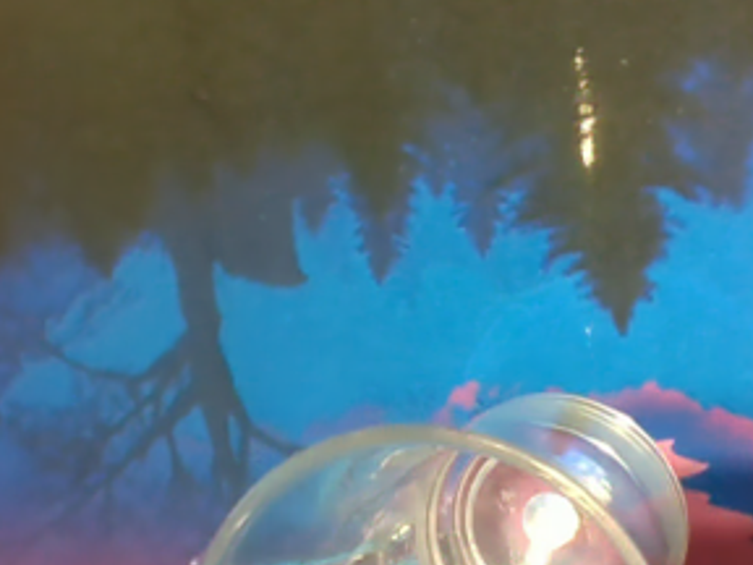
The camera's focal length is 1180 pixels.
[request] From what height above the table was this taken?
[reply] ~42.5 cm
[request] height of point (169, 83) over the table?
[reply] ~0.0 cm
